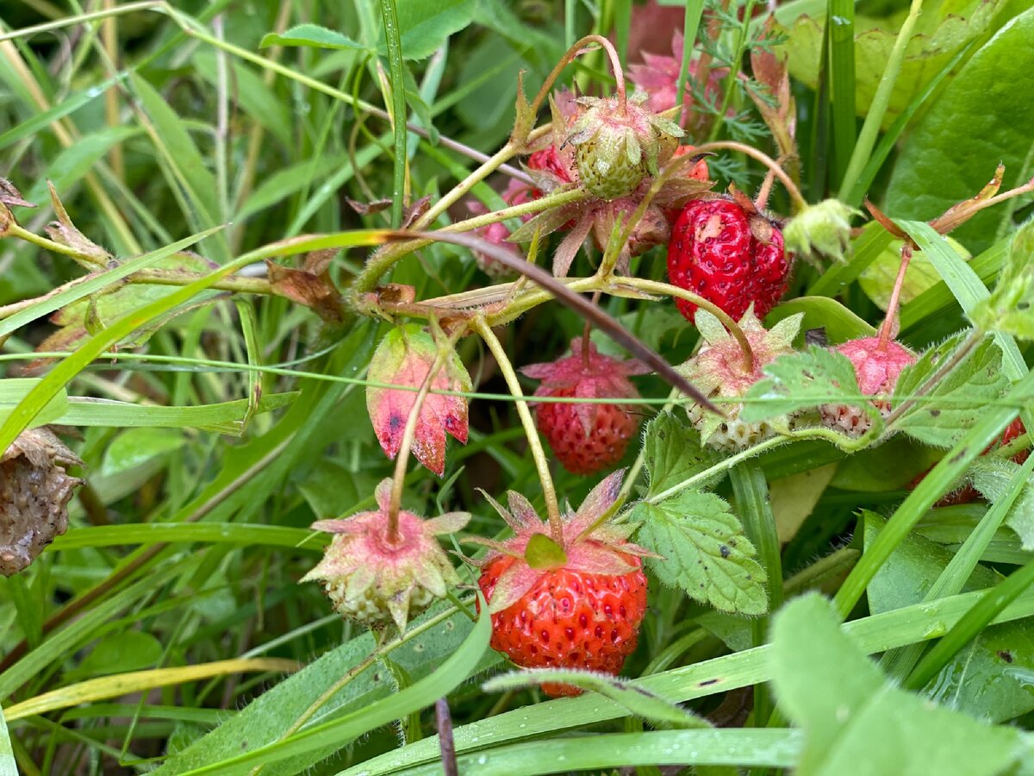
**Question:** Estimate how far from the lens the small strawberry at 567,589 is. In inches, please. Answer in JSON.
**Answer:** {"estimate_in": 4.6}

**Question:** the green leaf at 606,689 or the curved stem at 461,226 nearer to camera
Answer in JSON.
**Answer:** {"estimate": "green leaf"}

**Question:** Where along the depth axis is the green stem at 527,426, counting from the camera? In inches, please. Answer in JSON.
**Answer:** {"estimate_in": 4.8}

